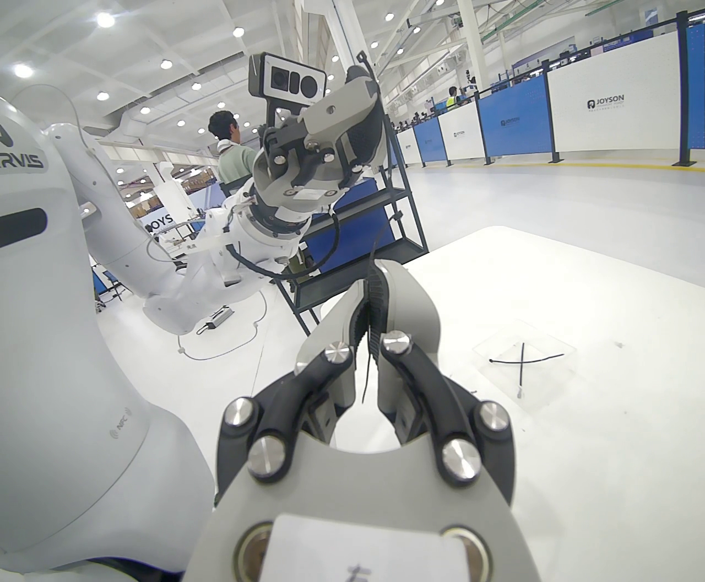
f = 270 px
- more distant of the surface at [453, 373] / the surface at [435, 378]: The surface at [453, 373]
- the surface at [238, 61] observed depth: 463 cm
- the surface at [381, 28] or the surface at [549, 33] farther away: The surface at [381, 28]
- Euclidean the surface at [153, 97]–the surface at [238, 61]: 180 cm
